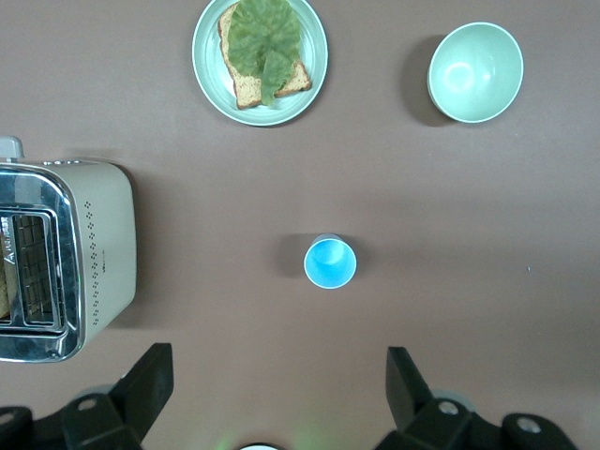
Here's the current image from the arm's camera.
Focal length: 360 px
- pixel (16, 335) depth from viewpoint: 0.453 m
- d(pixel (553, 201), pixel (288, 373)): 0.552 m
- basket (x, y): Basket not found
